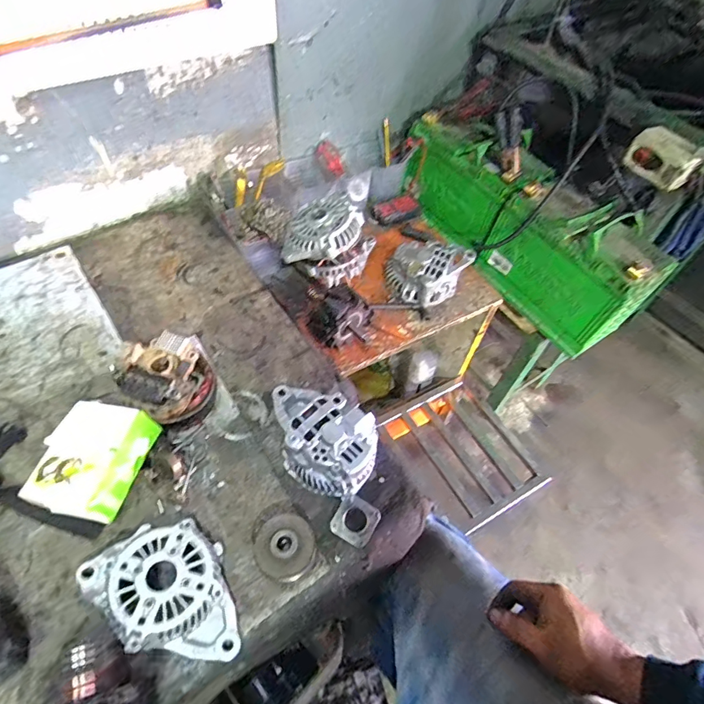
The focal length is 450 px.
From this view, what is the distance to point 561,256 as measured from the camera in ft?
2.798

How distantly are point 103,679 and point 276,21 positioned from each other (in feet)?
3.070

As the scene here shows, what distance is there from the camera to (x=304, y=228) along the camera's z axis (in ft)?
2.594

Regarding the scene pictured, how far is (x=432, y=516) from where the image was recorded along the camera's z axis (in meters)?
0.683

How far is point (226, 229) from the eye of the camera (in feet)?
2.785

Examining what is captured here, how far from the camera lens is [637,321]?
59.09 inches

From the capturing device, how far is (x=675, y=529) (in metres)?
1.107

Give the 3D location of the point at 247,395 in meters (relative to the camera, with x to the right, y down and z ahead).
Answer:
(-0.150, 0.062, 0.645)

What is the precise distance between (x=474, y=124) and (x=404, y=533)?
96.2 centimetres

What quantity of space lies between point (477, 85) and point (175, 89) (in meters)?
0.668

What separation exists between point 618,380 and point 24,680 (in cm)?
151.6

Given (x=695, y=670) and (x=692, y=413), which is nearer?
(x=695, y=670)

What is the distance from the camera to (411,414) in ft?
3.450

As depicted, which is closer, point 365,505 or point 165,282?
point 365,505

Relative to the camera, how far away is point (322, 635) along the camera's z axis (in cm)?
59.2

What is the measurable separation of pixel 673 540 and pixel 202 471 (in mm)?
1151

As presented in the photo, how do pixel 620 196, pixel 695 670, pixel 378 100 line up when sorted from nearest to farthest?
pixel 695 670 < pixel 620 196 < pixel 378 100

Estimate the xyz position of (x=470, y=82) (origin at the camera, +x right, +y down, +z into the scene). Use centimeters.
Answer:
(27.5, -62.6, 104.5)

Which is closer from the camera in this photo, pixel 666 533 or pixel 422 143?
pixel 422 143

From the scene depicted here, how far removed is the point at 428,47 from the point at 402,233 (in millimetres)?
395

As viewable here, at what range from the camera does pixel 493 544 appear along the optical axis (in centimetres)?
108.5

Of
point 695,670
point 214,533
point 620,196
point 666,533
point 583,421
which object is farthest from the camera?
point 583,421

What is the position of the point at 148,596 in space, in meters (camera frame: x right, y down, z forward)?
(-0.204, 0.247, 0.453)
